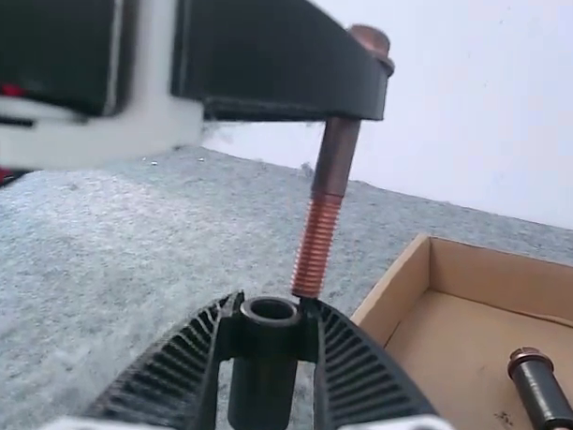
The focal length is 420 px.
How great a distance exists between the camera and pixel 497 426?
0.590 feet

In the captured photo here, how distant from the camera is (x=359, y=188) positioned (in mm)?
478

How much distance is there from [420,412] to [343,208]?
353 mm

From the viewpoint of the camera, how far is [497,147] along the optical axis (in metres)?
0.390

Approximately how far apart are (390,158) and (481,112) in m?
0.104

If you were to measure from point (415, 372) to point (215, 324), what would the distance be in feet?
0.472

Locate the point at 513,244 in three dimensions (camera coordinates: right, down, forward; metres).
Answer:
(0.187, 0.025, 0.343)

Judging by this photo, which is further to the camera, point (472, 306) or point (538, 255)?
point (538, 255)

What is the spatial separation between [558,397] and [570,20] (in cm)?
29.9

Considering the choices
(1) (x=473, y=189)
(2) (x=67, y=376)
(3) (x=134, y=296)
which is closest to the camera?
(2) (x=67, y=376)

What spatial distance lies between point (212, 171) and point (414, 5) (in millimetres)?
302

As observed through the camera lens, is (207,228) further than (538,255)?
Yes

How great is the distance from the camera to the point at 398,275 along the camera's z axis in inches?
9.06

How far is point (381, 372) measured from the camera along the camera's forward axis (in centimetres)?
8.6

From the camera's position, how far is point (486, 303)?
0.259m

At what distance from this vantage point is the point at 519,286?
9.71 inches

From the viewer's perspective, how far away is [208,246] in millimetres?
348

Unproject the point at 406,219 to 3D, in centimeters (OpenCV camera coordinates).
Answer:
(11.4, 0.4, 39.5)

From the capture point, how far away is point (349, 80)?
8.6 cm

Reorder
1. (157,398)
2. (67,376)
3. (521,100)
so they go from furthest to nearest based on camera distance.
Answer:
(521,100) > (67,376) > (157,398)

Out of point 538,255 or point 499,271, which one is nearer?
point 499,271

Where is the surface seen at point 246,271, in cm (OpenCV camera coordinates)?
(-2.9, 4.1, 31.0)

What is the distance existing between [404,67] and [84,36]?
42.1 centimetres
